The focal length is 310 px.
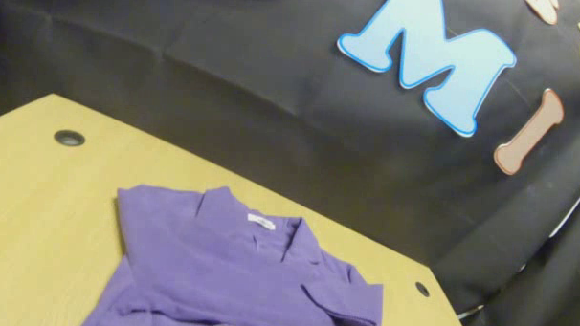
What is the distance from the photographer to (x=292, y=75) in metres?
0.65

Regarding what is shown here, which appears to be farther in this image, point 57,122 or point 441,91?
point 441,91

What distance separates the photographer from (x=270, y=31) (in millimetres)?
612

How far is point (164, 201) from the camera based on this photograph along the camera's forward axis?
413mm

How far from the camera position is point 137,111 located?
2.100ft

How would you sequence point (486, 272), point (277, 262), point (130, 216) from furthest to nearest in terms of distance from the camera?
point (486, 272) > point (277, 262) > point (130, 216)

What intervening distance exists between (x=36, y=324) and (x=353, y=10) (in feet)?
2.63

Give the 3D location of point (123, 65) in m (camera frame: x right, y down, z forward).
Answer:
(-0.367, -0.273, 0.601)

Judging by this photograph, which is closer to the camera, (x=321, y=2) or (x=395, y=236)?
(x=321, y=2)

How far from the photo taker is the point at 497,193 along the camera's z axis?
28.69 inches

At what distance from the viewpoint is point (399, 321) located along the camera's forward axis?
50.3 cm

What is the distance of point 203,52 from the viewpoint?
24.10 inches

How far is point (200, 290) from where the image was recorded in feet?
0.97

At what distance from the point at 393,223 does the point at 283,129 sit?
40.6 cm

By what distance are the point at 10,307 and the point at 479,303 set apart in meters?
1.23

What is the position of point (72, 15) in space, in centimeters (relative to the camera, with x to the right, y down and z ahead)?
(-51.1, -45.5, 53.8)

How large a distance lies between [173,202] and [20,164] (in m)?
0.26

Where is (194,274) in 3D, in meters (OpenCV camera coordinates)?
(-0.108, 0.144, 0.316)

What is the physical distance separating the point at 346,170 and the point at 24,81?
90.4 centimetres

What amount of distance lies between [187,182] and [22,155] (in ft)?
1.01

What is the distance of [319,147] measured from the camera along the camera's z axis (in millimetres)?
697

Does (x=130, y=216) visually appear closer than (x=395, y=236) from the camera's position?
Yes

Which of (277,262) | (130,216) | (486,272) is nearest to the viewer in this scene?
(130,216)
